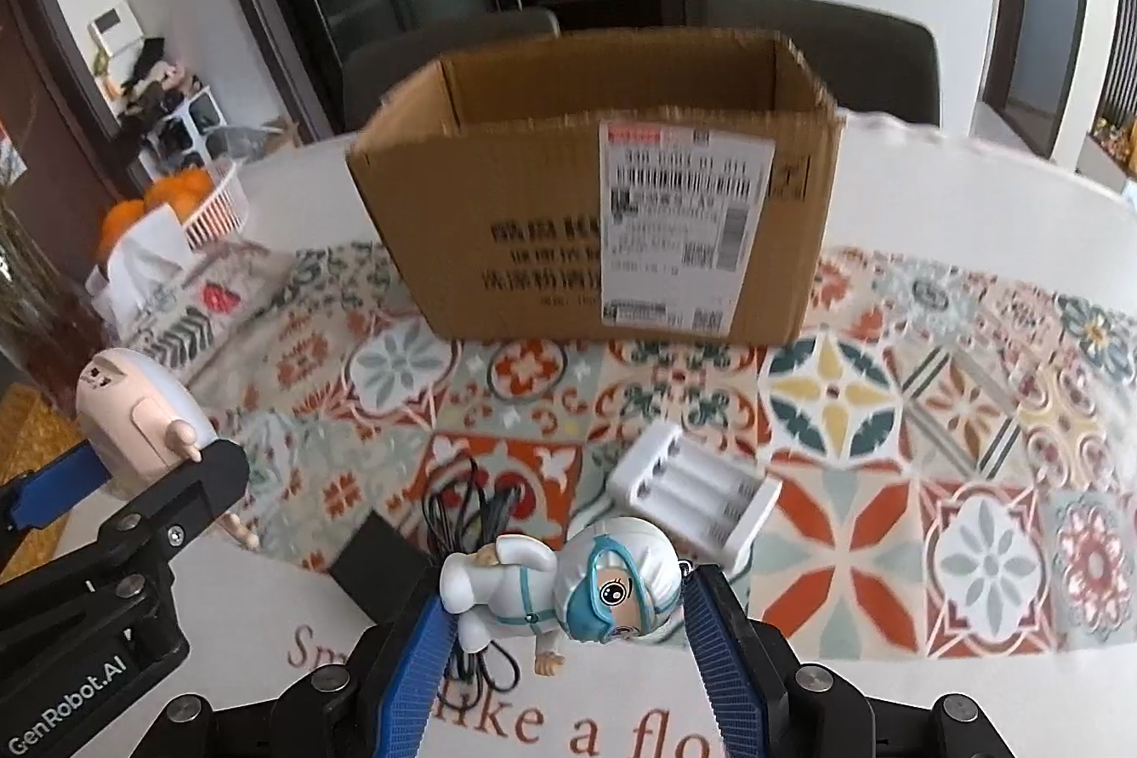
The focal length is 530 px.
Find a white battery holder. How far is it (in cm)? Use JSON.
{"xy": [692, 492], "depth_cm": 25.1}
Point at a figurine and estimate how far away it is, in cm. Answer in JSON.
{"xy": [612, 584], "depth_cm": 9.8}
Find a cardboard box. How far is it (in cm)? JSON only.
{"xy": [480, 162], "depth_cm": 21.3}
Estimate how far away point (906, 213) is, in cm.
35.7
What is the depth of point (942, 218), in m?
0.348
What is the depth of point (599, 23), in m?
2.398
